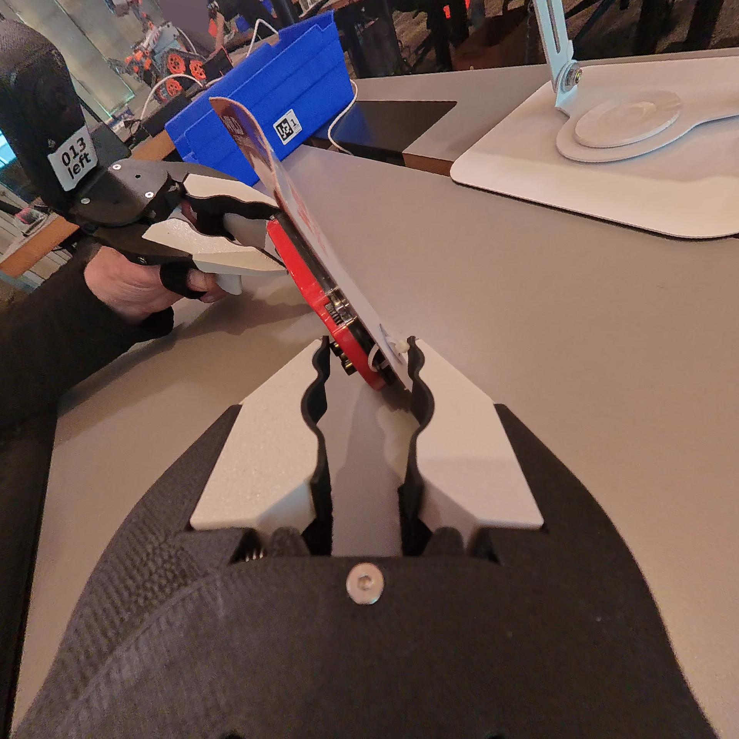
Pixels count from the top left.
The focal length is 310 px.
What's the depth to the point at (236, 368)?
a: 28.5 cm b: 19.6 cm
a
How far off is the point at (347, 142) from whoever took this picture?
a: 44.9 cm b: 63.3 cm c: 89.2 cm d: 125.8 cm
a
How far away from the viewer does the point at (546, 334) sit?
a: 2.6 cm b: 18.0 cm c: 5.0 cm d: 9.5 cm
b
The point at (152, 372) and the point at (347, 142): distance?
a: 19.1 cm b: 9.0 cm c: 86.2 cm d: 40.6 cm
d
